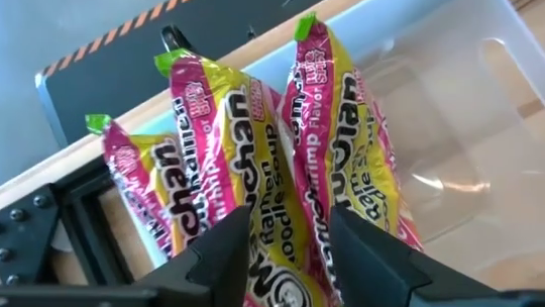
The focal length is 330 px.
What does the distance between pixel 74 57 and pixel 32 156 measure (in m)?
0.379

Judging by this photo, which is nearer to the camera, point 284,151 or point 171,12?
point 284,151

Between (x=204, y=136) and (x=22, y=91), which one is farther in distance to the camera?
(x=22, y=91)

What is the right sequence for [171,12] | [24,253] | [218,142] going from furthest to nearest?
[171,12], [24,253], [218,142]

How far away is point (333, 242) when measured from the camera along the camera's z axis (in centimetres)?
10.0

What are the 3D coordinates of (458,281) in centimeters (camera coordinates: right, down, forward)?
(3.5, 2.4, 6.1)

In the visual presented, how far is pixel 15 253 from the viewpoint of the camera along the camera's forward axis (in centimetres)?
21.1

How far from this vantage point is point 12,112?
1144mm

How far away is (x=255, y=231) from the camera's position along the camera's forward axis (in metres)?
0.120

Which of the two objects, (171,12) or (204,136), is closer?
(204,136)

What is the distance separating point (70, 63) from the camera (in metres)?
1.150

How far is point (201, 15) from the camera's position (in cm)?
111.8

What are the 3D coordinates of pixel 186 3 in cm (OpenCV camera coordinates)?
(-29.8, -51.7, 113.5)

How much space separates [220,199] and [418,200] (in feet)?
0.495

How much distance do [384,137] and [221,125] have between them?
7.8cm

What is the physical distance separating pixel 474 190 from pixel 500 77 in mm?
77

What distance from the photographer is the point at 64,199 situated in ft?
0.712

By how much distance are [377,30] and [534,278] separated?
7.37 inches

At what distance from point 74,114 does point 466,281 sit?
4.268ft

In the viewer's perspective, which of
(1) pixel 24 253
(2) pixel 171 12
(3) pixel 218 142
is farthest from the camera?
(2) pixel 171 12

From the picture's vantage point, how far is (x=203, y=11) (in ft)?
3.673

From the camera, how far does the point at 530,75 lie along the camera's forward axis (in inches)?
8.59

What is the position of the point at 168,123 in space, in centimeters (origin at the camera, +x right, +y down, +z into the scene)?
(-7.3, -2.1, 22.8)
